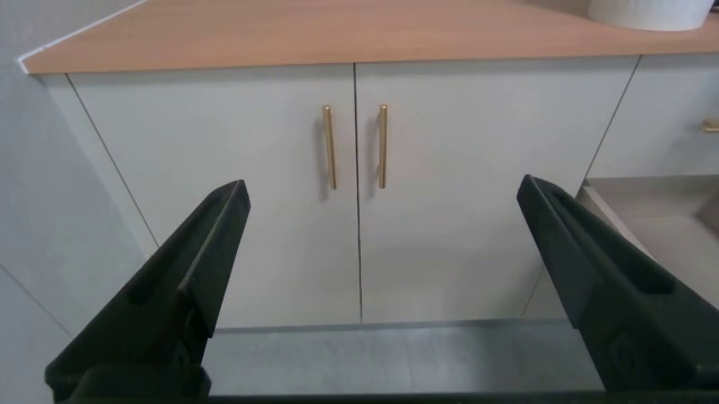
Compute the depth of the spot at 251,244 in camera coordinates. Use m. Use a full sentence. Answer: Along the camera's viewing axis, the spot at 251,244 is 0.682 m out.
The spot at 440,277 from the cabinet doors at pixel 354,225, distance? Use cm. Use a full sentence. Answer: The cabinet doors at pixel 354,225 lies at a distance from the spot at 440,277 of about 24.1 cm.
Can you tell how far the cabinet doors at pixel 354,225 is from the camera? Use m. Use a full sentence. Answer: The distance between the lens and the cabinet doors at pixel 354,225 is 0.658 m.
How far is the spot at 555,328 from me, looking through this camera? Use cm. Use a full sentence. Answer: Along the camera's viewing axis, the spot at 555,328 is 95.8 cm out.
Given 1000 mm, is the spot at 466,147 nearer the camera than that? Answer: yes
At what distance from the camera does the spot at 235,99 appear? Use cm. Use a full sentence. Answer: From where the picture was taken, the spot at 235,99 is about 49.4 cm away.
